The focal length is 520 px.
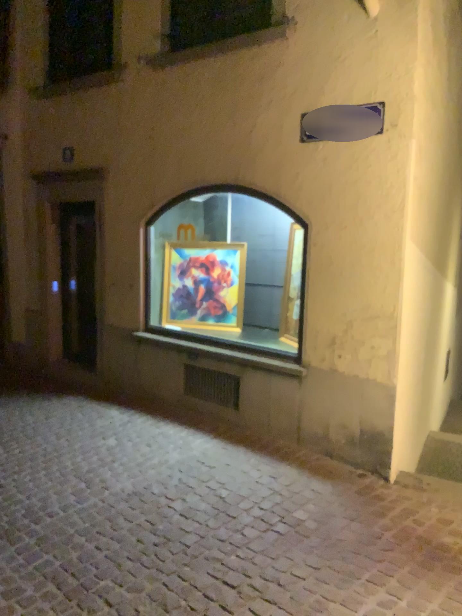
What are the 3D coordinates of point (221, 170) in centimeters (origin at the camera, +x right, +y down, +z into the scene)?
(-7, -113, 448)

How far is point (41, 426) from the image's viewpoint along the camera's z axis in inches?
182

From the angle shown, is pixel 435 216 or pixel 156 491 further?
pixel 435 216

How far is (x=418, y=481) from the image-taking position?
366 cm

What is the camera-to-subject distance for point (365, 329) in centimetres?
374

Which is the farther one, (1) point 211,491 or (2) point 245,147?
(2) point 245,147

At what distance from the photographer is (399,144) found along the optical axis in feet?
11.3

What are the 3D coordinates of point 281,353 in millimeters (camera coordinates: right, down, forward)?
(423, 431, 4258)

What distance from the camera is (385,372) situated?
366cm

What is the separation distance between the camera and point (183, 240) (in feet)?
16.1

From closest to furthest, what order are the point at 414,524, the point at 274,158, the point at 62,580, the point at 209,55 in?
the point at 62,580 < the point at 414,524 < the point at 274,158 < the point at 209,55

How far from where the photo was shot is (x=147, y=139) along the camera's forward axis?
4.97 m

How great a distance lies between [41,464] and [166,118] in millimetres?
3182

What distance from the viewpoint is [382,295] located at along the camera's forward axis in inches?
143

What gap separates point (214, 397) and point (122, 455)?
1042mm

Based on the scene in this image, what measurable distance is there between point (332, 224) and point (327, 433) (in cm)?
161

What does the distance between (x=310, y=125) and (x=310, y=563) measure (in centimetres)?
293

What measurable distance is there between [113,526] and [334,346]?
77.9 inches

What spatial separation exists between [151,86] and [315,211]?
2.16m

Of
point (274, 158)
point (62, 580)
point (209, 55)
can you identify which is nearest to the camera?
point (62, 580)

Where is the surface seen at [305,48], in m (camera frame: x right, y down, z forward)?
(0.57, -1.89, 3.88)

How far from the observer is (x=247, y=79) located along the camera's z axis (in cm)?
424

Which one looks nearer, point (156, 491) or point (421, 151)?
point (156, 491)
